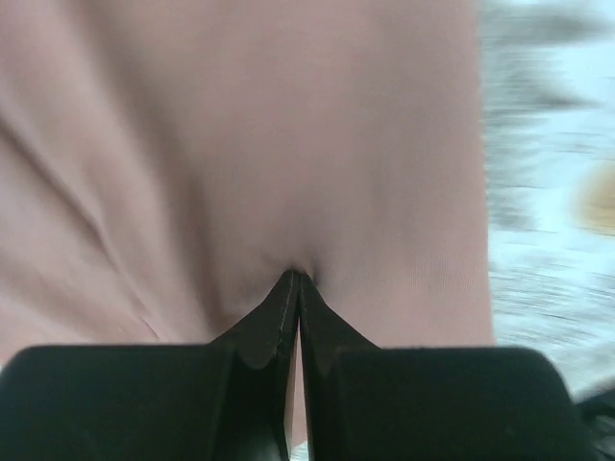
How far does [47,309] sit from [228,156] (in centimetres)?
10.4

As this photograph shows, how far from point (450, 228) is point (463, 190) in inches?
0.62

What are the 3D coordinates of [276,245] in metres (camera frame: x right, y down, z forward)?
(-0.008, 0.004, 0.134)

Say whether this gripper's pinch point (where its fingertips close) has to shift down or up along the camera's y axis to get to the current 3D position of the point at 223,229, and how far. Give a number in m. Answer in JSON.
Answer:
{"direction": "up", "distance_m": 0.020}

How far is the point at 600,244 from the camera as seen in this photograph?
0.459 feet

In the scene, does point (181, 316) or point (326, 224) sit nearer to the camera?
point (326, 224)

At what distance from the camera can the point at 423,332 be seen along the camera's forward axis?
166 mm

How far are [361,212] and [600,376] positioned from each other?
18.5 centimetres

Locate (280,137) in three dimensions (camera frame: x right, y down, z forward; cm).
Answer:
(-0.6, -2.8, 11.1)

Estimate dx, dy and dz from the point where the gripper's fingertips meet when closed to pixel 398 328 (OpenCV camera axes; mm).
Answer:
(44, 23, 13)

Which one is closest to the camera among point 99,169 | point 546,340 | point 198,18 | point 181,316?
point 198,18

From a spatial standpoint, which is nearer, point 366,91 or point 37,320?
point 366,91

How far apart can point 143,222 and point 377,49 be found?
0.292 ft

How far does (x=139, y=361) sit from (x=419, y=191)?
10.8cm

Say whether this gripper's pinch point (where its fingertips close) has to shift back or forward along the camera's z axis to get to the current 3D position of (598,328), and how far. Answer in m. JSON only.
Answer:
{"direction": "forward", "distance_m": 0.026}

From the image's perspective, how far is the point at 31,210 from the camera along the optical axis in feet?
0.407

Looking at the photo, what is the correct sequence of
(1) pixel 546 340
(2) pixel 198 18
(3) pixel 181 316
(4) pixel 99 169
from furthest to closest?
(1) pixel 546 340, (3) pixel 181 316, (4) pixel 99 169, (2) pixel 198 18

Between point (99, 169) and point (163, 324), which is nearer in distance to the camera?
point (99, 169)

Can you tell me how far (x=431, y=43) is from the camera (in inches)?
3.71

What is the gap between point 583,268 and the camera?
148 mm

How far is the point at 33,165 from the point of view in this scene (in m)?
0.114

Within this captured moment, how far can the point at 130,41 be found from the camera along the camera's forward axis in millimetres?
93

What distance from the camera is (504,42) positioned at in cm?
9.4

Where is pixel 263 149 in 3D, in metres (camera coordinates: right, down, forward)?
(-0.011, -0.025, 0.113)

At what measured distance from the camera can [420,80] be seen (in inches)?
3.95

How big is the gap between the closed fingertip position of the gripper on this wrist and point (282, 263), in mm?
14

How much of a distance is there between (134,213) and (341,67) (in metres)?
0.080
